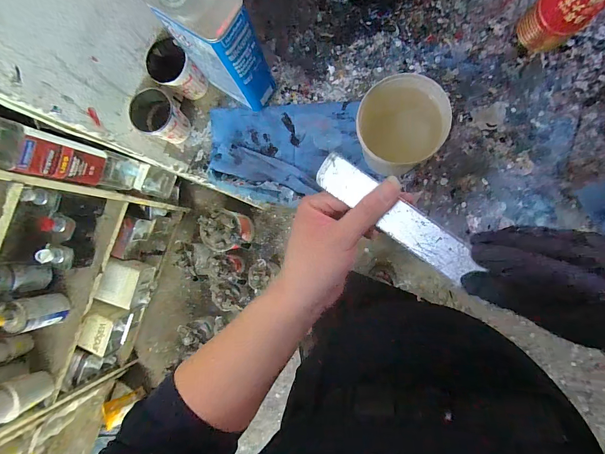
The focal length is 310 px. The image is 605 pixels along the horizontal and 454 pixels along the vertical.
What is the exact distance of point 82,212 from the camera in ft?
3.150

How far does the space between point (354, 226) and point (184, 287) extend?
136.2cm

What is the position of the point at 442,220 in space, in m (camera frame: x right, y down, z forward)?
(0.212, -0.010, 0.469)

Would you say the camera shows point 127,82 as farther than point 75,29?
Yes

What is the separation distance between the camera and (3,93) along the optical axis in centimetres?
33.5

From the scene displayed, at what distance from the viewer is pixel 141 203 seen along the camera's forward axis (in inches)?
45.00

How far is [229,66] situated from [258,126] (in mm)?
141

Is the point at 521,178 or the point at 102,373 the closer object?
the point at 521,178

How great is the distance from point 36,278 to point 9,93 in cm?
84.4

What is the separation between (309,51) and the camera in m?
0.515

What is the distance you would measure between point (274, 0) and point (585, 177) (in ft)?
1.798

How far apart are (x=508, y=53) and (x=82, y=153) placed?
3.153 feet

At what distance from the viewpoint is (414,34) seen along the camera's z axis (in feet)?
1.594

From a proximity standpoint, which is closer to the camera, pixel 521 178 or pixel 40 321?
pixel 521 178

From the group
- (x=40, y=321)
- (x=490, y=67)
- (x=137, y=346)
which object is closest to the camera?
(x=490, y=67)

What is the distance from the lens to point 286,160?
20.41 inches

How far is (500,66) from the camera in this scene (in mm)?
463

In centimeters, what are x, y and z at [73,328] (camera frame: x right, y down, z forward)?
(-75.3, 33.3, 103.2)

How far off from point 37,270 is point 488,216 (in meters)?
1.201

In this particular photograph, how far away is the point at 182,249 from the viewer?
1.312 meters

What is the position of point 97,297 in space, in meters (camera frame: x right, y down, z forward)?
(-0.736, 0.253, 1.128)

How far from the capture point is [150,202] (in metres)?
1.197

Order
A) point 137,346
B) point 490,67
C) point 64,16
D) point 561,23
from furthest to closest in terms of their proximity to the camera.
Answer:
point 137,346
point 490,67
point 561,23
point 64,16
